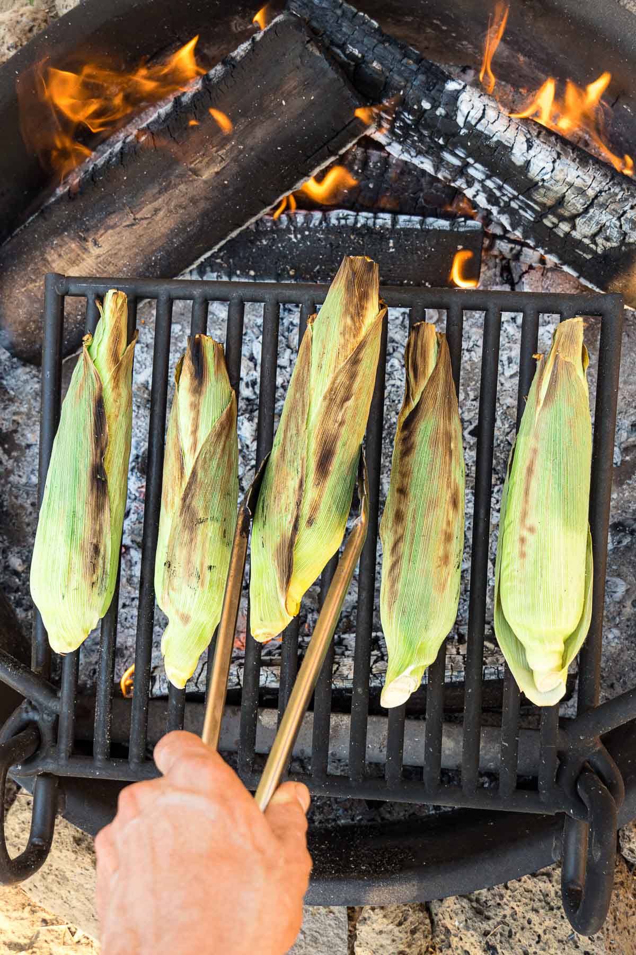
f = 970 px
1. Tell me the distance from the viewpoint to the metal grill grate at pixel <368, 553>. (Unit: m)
0.656m.
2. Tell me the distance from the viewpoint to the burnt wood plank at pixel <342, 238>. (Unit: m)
0.790m.
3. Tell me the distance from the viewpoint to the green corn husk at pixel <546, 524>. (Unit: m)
0.593m.
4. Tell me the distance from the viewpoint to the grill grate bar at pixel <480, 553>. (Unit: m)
0.652m.
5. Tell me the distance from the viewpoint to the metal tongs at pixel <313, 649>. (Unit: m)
0.504m.
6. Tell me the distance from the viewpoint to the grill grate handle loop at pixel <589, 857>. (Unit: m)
0.625m.
